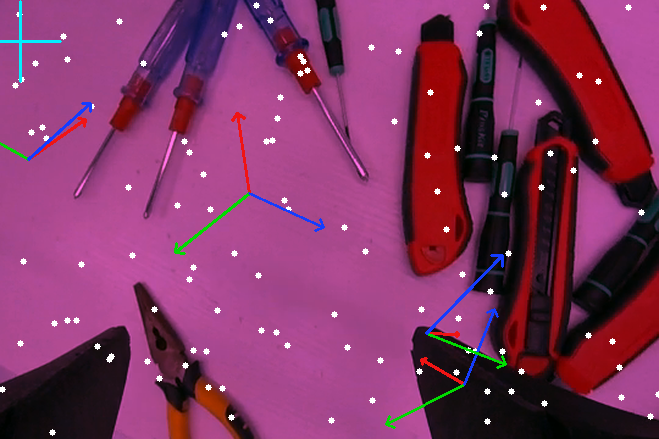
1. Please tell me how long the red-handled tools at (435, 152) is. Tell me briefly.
About 15.5 centimetres.
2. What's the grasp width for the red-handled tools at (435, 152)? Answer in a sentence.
I'd say 3.3 centimetres.
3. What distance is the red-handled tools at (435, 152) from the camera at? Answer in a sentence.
I'd estimate 28.1 centimetres.
